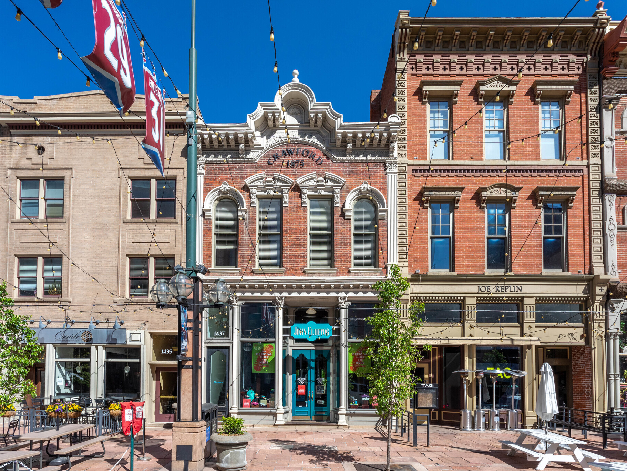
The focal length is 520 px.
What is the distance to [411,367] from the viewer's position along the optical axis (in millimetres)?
12186

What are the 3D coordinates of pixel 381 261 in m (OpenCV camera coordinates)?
(2.32, 0.87, 17.90)

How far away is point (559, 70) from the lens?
61.3 ft

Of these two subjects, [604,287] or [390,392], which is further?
[604,287]

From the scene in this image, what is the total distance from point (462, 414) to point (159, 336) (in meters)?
10.5

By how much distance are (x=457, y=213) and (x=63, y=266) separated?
13.9m

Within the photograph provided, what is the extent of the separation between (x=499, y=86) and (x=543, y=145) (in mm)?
2641

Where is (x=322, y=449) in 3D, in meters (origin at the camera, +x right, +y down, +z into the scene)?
(0.23, 5.60, 13.70)

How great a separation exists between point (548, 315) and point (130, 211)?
15.0m

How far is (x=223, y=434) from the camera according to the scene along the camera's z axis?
11.5 metres

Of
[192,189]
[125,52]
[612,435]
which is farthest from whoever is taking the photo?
[612,435]

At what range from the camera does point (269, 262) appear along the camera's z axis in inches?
716

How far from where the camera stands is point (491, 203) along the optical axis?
18.5m

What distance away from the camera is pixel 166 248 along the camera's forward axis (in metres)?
18.2

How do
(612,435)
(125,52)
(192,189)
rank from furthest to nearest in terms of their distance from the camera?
(612,435), (192,189), (125,52)

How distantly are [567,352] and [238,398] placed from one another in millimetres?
11597

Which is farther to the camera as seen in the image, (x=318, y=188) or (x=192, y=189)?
(x=318, y=188)

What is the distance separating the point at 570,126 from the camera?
18610 millimetres

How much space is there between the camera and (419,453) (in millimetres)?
13446

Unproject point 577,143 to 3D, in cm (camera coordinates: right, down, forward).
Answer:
(926, -322, 1852)

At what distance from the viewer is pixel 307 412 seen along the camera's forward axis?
57.4ft

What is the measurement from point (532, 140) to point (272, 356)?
11.8 meters
